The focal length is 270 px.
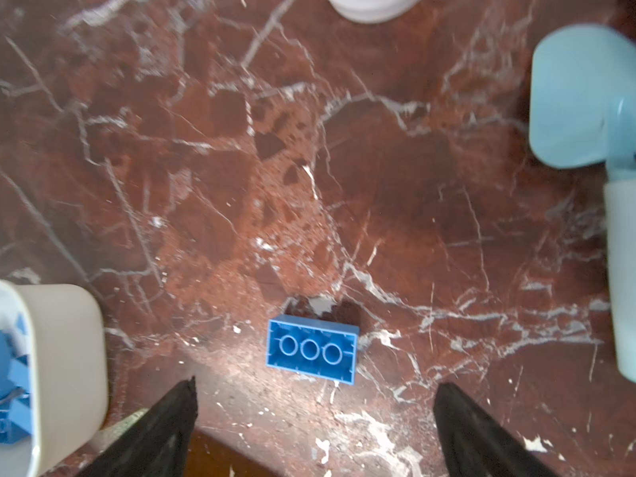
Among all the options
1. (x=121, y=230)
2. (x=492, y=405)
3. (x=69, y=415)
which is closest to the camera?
(x=492, y=405)

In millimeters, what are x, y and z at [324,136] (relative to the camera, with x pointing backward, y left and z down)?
(-214, -5, -76)

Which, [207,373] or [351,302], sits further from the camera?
[207,373]

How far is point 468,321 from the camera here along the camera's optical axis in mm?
184

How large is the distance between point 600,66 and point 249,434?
33.2 centimetres

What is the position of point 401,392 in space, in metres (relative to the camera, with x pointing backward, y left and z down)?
(-0.193, -0.059, 0.103)

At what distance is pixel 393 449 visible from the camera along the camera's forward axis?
0.631ft

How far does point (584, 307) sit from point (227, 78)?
12.11 inches

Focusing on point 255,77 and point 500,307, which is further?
point 255,77

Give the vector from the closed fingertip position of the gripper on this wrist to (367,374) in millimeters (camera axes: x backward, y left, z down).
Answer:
(-105, -39, 43)

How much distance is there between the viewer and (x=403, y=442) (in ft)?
0.626

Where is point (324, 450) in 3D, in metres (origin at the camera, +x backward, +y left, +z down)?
(-0.205, -0.005, 0.152)

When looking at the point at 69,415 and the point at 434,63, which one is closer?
the point at 434,63

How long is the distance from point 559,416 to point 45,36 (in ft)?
1.900

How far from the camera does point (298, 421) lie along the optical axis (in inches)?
8.31

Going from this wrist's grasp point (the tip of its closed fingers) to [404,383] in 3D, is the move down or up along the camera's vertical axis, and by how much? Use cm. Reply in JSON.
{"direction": "down", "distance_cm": 4.5}

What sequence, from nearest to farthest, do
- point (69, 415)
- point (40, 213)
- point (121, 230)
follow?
point (69, 415)
point (121, 230)
point (40, 213)

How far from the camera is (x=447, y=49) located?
0.193m

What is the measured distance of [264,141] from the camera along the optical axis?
0.745 feet

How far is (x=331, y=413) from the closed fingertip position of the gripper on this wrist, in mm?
134

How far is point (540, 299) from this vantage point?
0.570 ft

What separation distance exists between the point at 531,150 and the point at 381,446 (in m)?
0.215

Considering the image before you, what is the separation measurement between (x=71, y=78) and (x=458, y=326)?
17.37 inches

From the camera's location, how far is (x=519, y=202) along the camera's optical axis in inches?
7.04

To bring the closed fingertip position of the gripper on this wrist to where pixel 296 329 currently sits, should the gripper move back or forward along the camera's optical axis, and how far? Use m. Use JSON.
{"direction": "forward", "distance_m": 0.106}

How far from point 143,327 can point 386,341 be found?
0.223 metres

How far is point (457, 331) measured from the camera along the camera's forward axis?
0.185 meters
